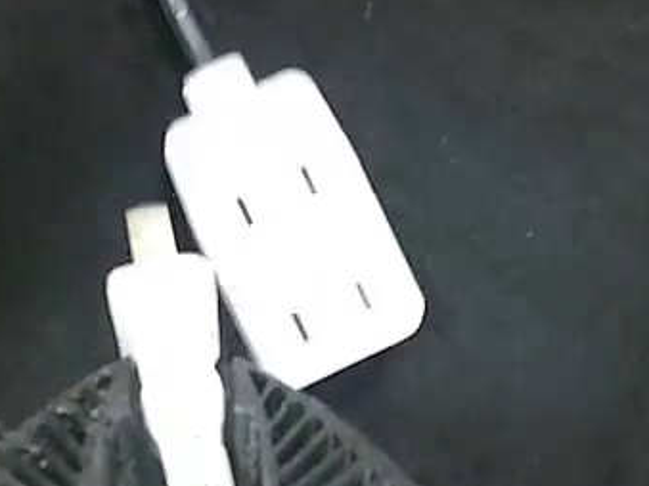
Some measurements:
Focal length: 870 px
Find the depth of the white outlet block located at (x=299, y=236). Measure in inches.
5.8

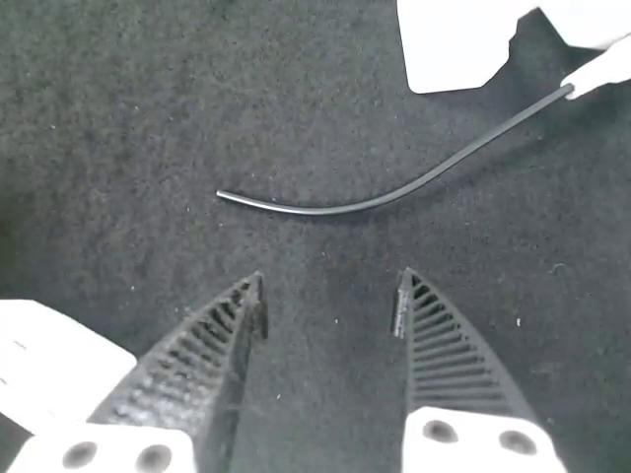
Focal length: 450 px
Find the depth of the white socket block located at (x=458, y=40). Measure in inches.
5.9

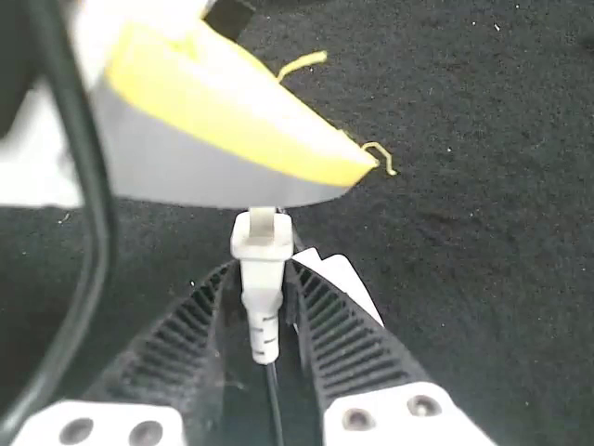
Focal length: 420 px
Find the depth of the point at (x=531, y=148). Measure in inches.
8.2

